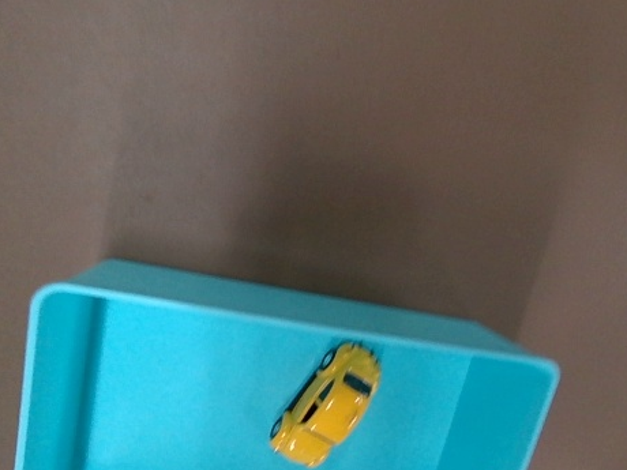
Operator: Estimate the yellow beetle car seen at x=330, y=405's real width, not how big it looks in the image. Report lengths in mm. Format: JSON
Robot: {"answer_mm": 52}
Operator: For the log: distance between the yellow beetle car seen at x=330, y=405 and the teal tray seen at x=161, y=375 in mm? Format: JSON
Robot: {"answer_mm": 128}
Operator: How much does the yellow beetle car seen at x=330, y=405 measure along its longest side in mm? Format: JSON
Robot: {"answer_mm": 104}
